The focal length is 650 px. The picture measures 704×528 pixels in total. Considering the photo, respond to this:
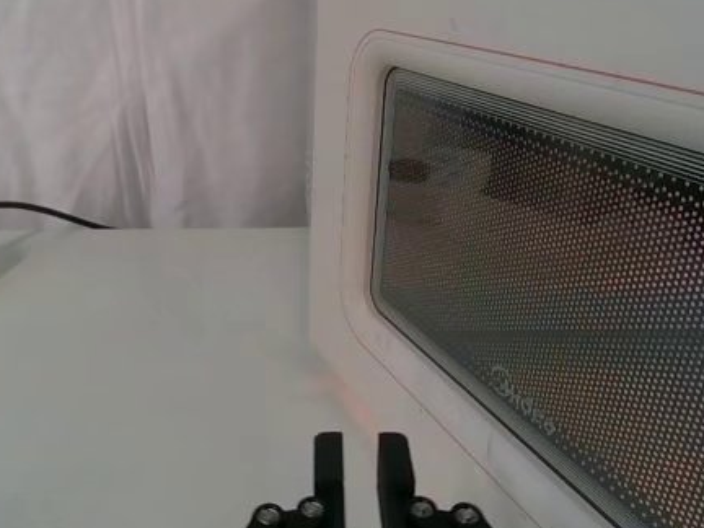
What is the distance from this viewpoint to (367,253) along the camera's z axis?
340 mm

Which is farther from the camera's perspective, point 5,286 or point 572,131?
point 5,286

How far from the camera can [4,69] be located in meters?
0.593

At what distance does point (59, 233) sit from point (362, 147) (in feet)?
1.272

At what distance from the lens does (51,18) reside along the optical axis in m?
0.580

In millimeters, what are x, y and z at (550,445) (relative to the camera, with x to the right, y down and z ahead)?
(71, 65, 239)

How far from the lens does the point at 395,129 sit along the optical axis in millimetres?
298

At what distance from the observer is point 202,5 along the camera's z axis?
0.598 m

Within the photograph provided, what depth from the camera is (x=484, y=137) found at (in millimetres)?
246

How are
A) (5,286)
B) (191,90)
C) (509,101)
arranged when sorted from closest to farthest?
(509,101) → (5,286) → (191,90)

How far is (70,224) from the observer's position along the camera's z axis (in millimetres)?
647

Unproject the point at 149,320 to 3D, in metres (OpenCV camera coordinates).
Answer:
(-0.145, 0.040, 0.459)

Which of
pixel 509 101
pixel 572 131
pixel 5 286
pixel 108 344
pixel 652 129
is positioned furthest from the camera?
pixel 5 286

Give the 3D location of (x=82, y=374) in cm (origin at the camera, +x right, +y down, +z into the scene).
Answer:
(-16.8, 6.9, 39.9)

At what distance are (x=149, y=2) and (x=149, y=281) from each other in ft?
0.895

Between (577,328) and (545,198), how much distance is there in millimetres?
45

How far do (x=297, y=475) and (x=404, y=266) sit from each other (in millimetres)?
120

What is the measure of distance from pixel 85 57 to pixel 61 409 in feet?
1.240

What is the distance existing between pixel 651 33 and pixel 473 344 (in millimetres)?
143

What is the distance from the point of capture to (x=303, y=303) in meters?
0.492

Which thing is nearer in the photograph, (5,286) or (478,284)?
(478,284)

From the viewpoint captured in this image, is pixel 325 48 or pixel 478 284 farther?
pixel 325 48

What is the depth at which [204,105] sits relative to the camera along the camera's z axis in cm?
64.0
